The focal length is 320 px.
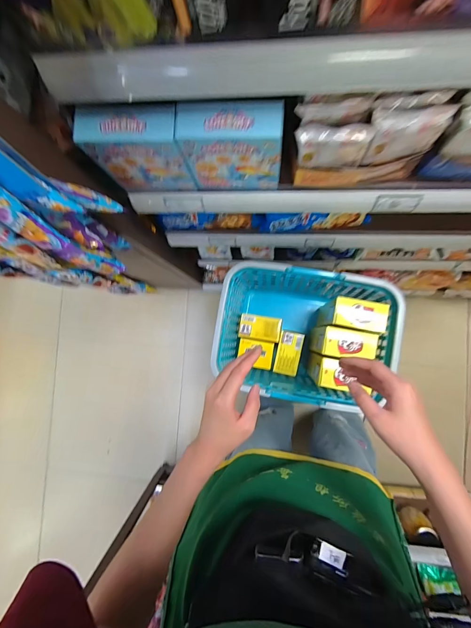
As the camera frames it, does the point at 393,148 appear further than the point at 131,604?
Yes

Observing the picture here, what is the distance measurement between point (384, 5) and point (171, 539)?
22.35 inches

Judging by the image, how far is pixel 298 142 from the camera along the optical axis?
374mm

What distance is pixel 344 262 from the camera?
0.928 metres

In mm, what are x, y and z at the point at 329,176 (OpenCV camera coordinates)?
(128, -187, 434)

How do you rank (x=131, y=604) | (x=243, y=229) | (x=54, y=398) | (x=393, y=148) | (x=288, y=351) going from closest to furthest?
(x=131, y=604) < (x=393, y=148) < (x=243, y=229) < (x=288, y=351) < (x=54, y=398)

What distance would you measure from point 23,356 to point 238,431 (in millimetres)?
1613

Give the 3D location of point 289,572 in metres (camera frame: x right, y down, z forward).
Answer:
(0.059, 0.280, 0.345)

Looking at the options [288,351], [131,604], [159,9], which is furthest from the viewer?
[288,351]

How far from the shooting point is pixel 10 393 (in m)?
1.533

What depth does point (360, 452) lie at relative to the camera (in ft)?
2.609

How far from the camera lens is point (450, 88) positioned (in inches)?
13.67

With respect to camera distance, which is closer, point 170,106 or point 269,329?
point 170,106

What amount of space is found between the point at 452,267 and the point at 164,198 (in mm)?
844

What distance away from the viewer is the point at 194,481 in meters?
0.400

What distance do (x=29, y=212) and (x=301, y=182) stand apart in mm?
337

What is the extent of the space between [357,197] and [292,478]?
1.794 ft

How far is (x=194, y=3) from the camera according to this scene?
0.264 metres

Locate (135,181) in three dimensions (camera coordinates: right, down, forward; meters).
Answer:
(-0.148, -0.196, 0.473)

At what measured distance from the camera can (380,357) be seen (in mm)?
697

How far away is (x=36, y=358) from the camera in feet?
5.174

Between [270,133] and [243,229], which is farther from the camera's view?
[243,229]

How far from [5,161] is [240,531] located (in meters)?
0.510
